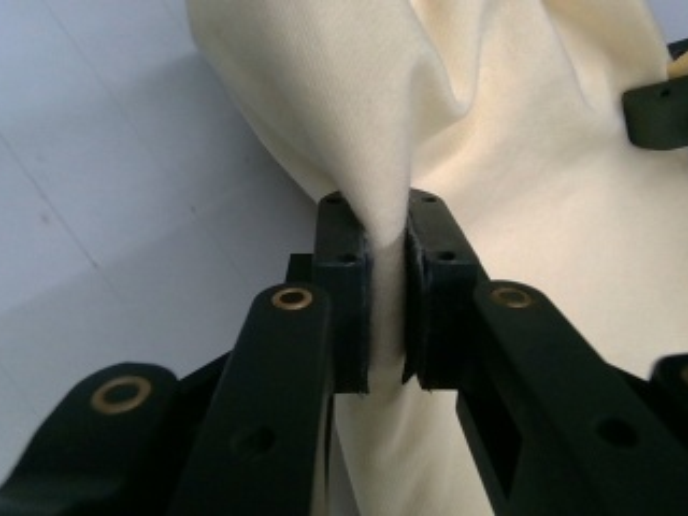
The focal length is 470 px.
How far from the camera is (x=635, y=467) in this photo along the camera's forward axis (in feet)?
0.15

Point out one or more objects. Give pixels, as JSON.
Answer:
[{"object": "cloth", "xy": [385, 216]}]

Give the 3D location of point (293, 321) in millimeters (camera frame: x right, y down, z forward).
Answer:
(-8, 10, 72)

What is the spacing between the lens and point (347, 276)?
8.2 cm

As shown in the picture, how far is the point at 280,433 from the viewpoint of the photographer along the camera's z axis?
0.05 metres

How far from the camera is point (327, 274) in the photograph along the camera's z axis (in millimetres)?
82

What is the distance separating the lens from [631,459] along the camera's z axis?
4.8 centimetres

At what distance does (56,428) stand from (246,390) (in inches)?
0.86

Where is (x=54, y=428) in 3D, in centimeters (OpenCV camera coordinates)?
(-3.4, 2.0, 5.5)

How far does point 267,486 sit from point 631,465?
0.124ft

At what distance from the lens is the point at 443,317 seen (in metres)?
0.08

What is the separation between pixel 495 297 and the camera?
7.5 cm

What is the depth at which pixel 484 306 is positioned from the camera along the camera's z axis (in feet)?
0.24
